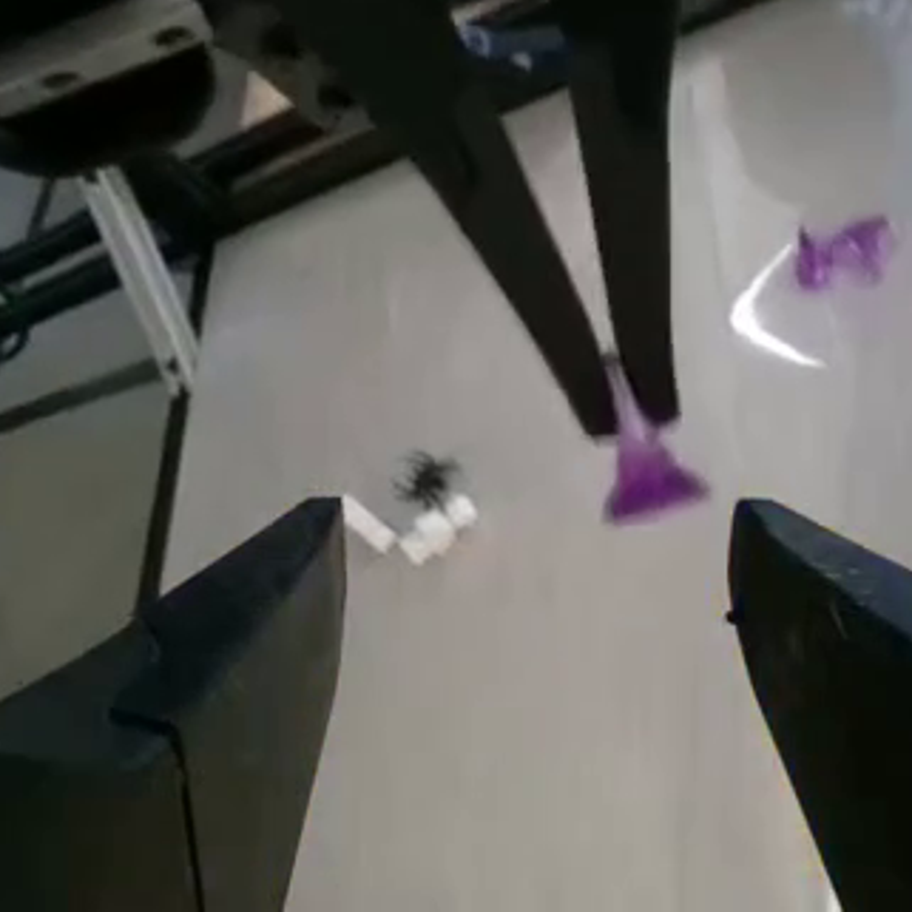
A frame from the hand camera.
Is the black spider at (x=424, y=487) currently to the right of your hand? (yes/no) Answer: no
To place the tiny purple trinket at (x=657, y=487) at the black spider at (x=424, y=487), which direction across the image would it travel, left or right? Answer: left
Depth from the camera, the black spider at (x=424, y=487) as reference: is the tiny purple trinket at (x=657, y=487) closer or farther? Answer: closer
